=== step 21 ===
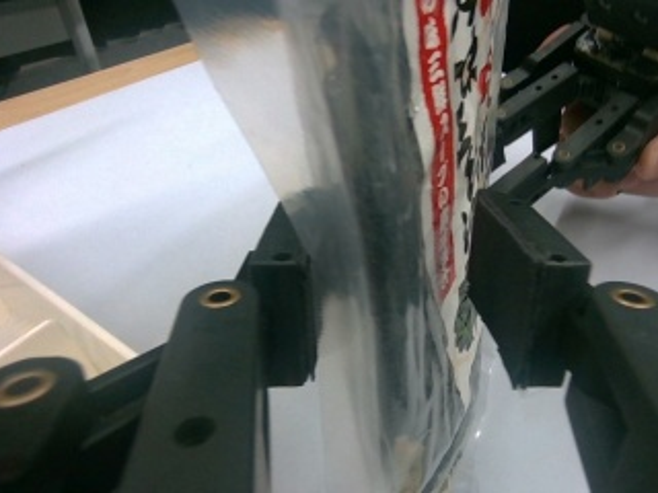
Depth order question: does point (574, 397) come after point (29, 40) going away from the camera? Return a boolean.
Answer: False
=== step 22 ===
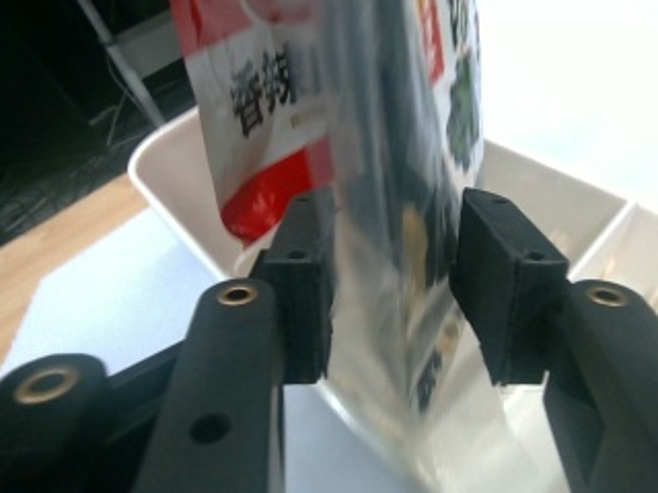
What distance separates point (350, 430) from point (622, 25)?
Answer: I'd say 380 mm.
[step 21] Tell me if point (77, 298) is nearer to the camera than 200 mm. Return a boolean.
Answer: False
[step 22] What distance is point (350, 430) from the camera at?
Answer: Maybe 191 mm.
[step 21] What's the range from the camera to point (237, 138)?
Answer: Roughly 374 mm from the viewpoint.
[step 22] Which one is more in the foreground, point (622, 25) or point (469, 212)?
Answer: Point (469, 212) is in front.
